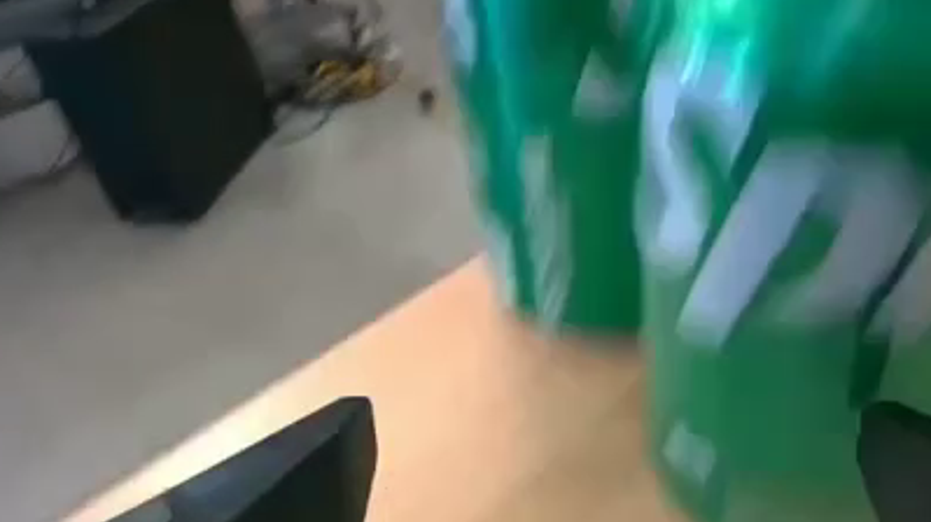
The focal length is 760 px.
**How far do the fingertips need to slide left or right to match up with the green can @ 908,3?**
right: 2.8 centimetres

**In the wrist camera image, does the gripper need to move up or down to point straight at the green can @ 908,3?**
up

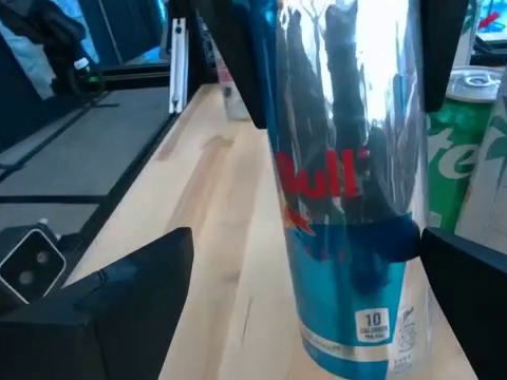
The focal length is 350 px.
**How far do the fingertips need to slide left or right to match up with the green can @ 457,125?**
right: 9.2 centimetres

**In the wrist camera image, does the gripper need to move up or down to point straight at the green can @ 457,125?**
up

